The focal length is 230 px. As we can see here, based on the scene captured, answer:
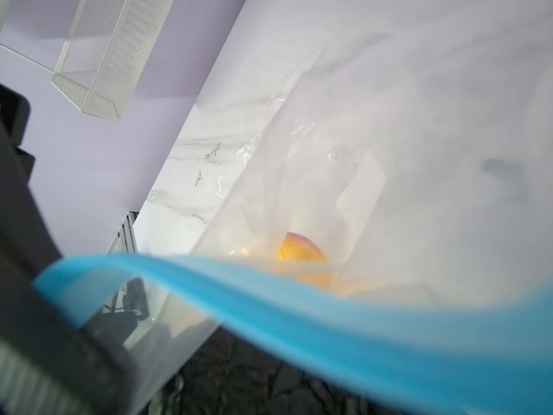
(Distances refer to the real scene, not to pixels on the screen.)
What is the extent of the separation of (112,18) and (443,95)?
1.688 feet

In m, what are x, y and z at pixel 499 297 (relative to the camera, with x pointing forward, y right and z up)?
(0.160, 0.139, -0.053)

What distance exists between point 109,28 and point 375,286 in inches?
21.79

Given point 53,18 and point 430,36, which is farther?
point 53,18

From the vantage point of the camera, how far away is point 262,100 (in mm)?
359

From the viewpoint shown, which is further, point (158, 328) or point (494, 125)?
point (494, 125)

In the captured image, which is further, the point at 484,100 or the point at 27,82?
the point at 27,82

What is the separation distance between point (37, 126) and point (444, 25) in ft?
2.180

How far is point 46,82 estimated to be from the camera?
394 millimetres

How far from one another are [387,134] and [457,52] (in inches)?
3.09

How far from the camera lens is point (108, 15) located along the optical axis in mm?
374

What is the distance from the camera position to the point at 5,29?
33.0cm

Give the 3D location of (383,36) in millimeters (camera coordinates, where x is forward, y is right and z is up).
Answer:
(254, 113, 172)

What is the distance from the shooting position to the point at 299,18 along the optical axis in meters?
0.348

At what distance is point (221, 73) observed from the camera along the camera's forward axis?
1.524ft

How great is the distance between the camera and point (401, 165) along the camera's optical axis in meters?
0.213

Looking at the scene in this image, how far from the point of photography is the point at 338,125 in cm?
26.3
